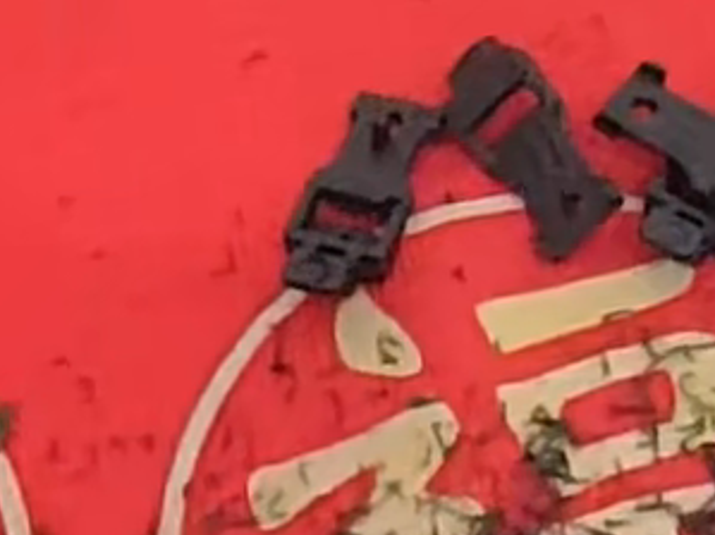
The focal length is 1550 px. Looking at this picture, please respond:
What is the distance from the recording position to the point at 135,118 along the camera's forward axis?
1.140ft

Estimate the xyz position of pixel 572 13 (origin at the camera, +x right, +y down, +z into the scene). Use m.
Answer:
(0.049, -0.058, 0.351)

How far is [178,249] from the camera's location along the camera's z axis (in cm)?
32.5

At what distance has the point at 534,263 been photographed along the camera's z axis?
1.030 ft

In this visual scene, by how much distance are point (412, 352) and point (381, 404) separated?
0.013 m

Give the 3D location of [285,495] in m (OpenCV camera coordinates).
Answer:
(-0.013, 0.042, 0.292)

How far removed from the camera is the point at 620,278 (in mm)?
309

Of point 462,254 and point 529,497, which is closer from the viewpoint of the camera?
point 529,497

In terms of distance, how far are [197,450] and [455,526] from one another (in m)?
0.051

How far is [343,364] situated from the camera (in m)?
0.306

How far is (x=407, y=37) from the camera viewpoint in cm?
35.2

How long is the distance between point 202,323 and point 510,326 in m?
0.061

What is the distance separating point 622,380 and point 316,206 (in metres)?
0.072

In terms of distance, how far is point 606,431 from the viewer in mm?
292

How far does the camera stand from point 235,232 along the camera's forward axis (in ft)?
1.066

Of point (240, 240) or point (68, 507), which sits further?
point (240, 240)

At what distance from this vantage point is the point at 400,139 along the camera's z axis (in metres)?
0.327

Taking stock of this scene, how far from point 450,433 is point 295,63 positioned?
0.326ft

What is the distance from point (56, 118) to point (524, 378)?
0.404 ft

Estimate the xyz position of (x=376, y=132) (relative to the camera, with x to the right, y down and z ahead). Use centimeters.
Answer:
(0.4, -2.8, 32.6)
